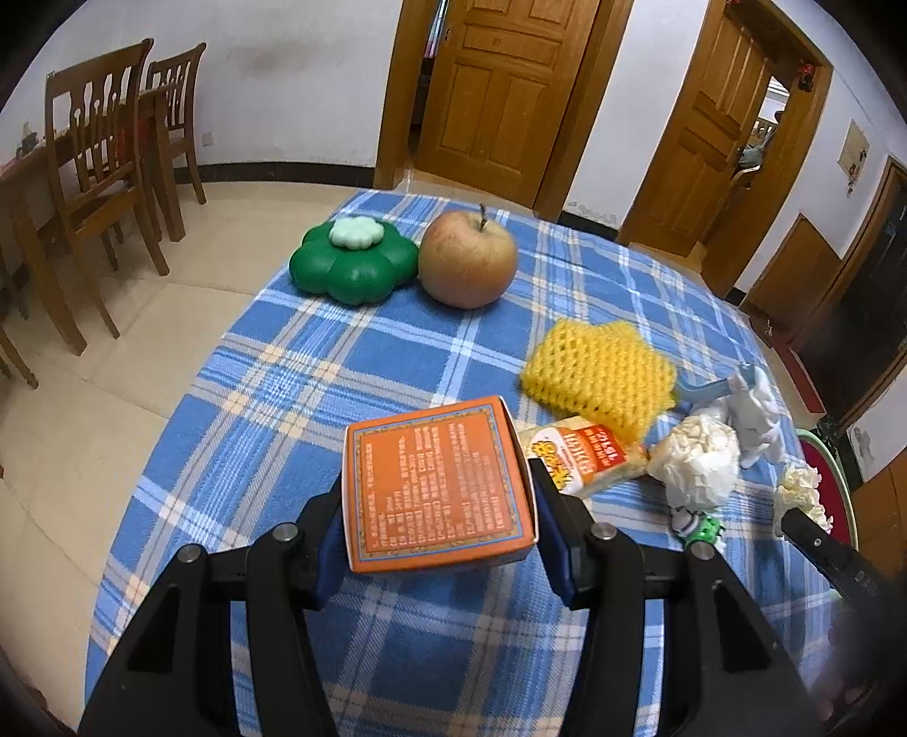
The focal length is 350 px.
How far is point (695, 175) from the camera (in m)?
1.516
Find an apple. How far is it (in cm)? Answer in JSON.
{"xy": [469, 260], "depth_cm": 20.4}
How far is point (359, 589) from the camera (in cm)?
11.8
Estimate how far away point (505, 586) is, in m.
0.130
